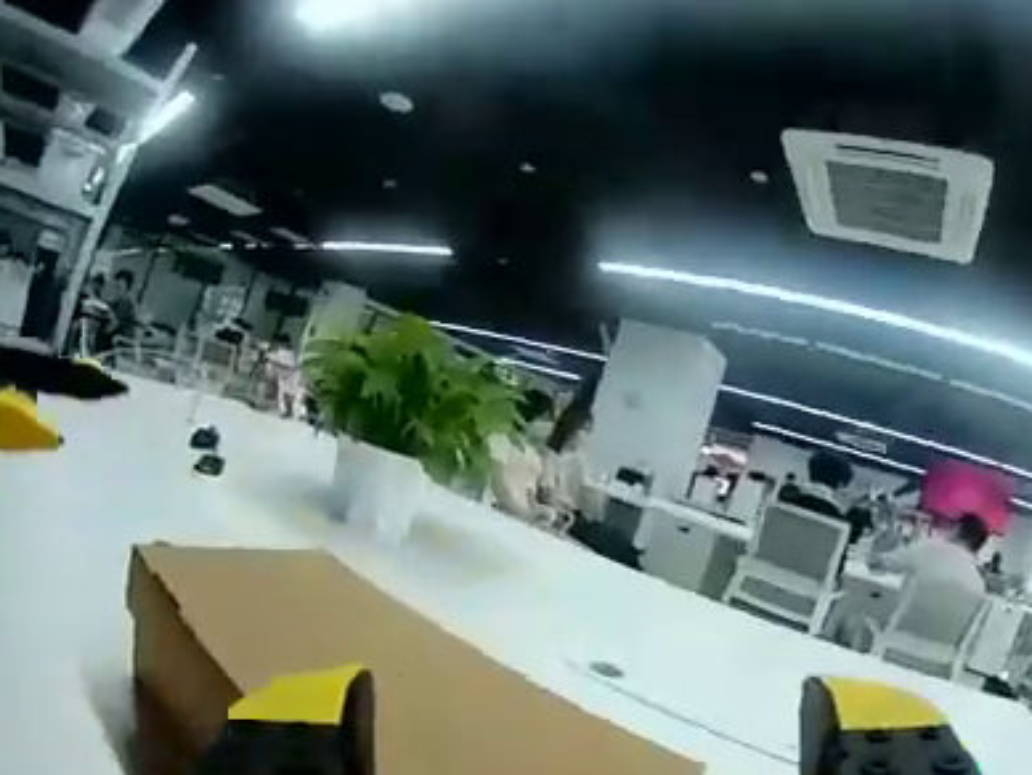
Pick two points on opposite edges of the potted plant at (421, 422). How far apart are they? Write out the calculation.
Real span: about 28.0 cm
Endpoints: (341, 441), (517, 401)
Span in pixels = sqrt((517 - 341)^2 + (441 - 401)^2) = 180 px
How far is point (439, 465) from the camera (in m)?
0.803
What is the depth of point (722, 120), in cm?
225.5
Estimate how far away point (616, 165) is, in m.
2.940
